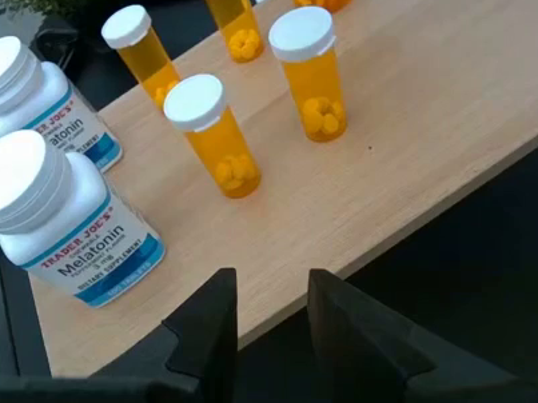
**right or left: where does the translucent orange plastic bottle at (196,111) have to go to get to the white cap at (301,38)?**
right

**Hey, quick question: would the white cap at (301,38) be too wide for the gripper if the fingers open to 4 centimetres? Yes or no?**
no

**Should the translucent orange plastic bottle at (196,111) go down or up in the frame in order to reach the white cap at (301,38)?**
up

